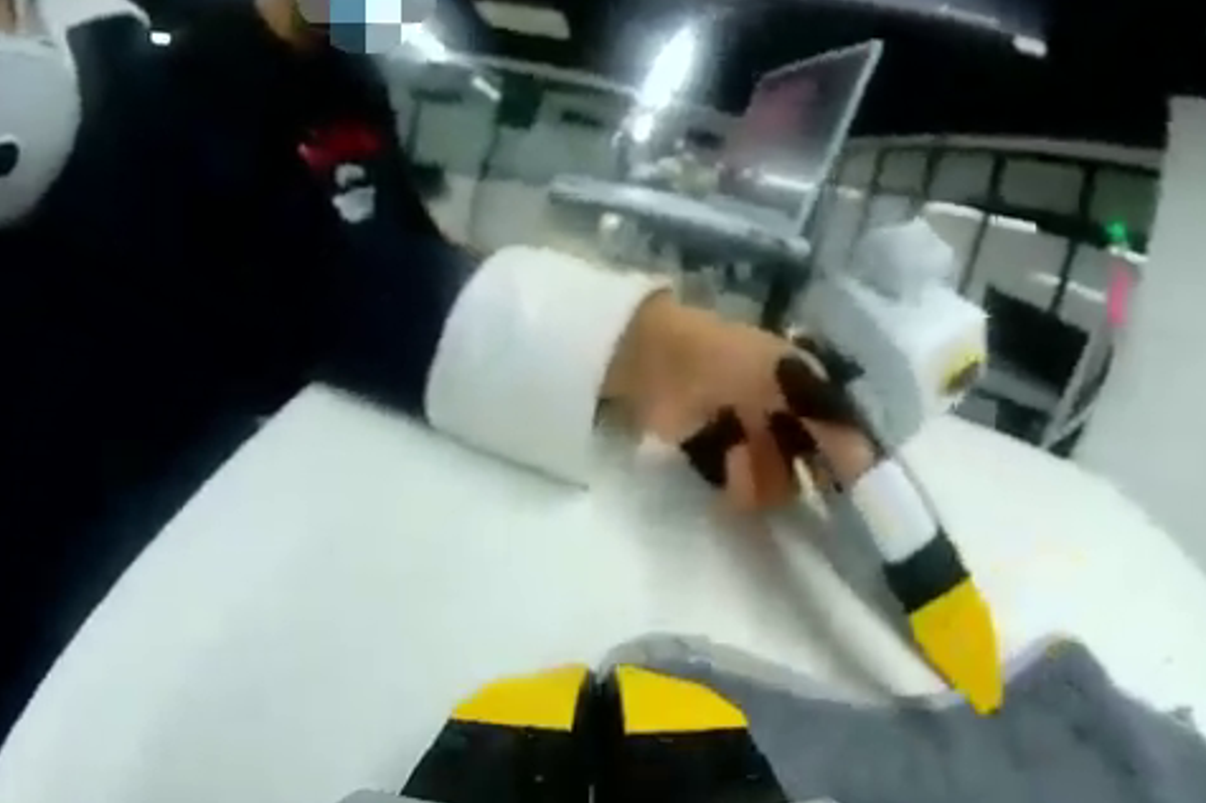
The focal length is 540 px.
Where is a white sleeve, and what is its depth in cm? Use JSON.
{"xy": [539, 316], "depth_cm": 21.6}
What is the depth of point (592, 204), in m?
0.470
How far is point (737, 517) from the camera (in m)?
0.252
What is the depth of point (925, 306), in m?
0.187
